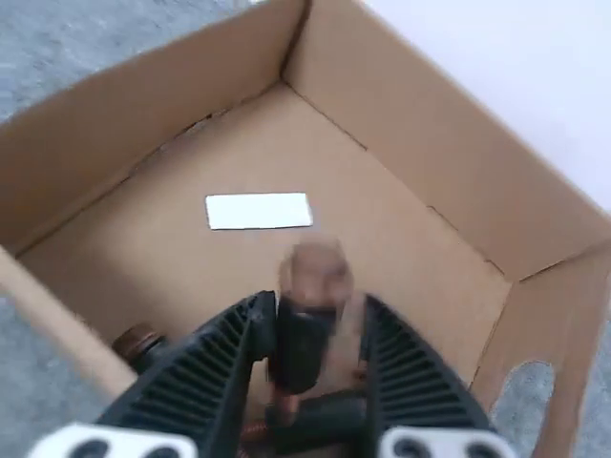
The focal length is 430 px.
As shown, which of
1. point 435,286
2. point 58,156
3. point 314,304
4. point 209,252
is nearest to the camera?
point 314,304

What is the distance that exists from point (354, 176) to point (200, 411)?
18.2cm

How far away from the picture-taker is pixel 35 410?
5.84 inches

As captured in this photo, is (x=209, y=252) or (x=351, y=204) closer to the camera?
(x=209, y=252)

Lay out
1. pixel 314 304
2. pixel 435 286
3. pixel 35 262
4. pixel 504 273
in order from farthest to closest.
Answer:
1. pixel 504 273
2. pixel 435 286
3. pixel 35 262
4. pixel 314 304

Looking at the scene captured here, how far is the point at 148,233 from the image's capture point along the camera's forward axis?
0.614 feet

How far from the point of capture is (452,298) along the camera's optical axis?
23.6 centimetres

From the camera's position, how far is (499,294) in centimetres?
24.9

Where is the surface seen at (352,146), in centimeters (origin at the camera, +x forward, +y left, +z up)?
(25.6, -2.3, 5.0)

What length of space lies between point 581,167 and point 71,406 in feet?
0.918

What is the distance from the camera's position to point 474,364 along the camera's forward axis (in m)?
0.221

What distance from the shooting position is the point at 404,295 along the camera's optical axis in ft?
0.737

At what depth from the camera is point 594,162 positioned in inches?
9.70

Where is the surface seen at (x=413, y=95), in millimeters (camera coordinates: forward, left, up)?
(223, -51, 69)

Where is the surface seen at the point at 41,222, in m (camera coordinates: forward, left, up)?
(0.165, 0.104, 0.003)

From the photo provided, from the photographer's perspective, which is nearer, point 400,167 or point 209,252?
point 209,252

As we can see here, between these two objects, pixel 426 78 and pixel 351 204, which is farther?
pixel 351 204

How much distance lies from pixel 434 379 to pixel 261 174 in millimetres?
154

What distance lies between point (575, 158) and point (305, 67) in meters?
0.164

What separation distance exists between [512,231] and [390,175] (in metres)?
0.074

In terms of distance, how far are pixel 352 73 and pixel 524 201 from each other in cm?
11.3

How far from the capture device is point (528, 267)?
24.5 centimetres

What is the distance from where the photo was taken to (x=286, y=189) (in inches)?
8.84
